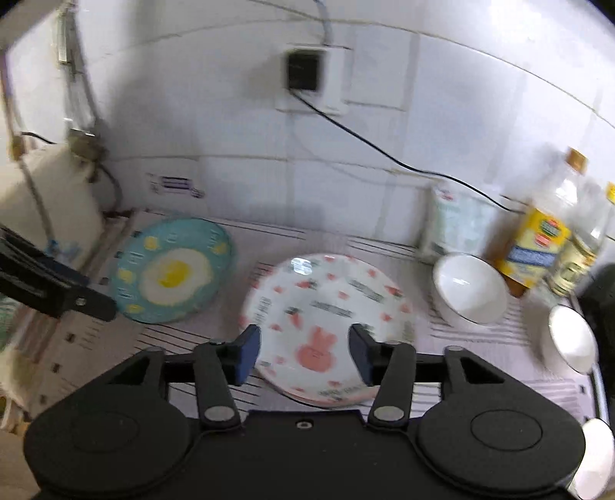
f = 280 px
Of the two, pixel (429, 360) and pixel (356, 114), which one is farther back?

pixel (356, 114)

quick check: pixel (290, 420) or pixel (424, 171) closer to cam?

pixel (290, 420)

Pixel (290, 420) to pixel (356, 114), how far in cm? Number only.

36.9

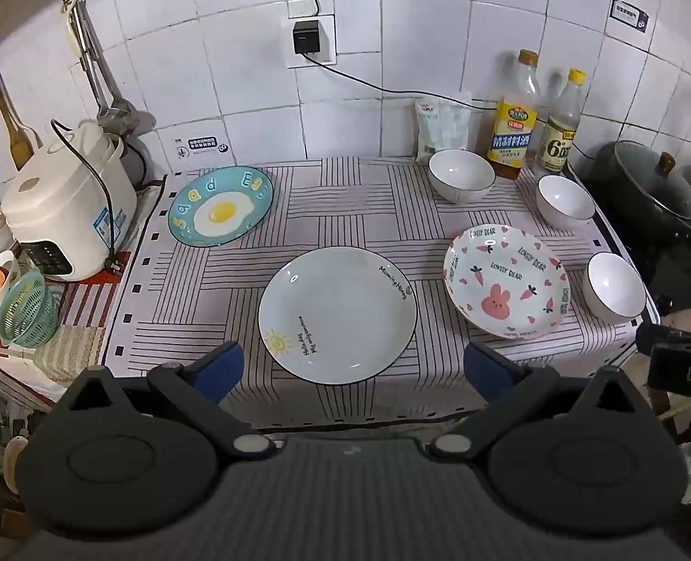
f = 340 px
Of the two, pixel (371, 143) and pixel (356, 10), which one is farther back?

pixel (371, 143)

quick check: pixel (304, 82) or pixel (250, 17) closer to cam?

pixel (250, 17)

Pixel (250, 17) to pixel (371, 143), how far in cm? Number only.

34.8

